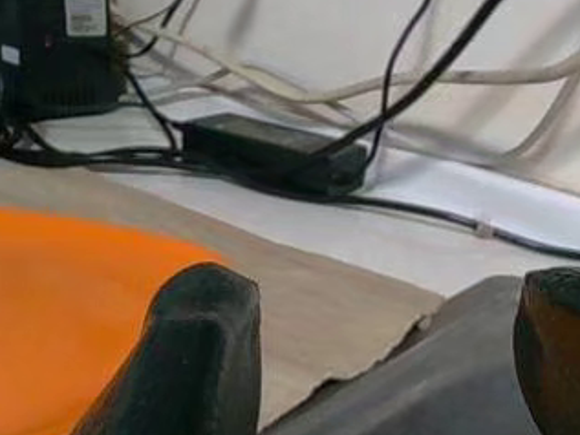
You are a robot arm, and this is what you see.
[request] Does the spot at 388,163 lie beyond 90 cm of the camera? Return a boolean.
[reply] false
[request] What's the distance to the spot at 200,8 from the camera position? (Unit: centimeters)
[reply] 62.8 cm
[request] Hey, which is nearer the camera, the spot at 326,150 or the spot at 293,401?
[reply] the spot at 293,401
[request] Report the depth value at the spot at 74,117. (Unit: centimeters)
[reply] 66.4 cm
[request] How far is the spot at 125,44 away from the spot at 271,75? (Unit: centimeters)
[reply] 18.1 cm
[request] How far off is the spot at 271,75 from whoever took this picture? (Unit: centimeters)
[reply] 58.1 cm
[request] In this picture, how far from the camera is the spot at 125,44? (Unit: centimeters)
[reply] 68.8 cm
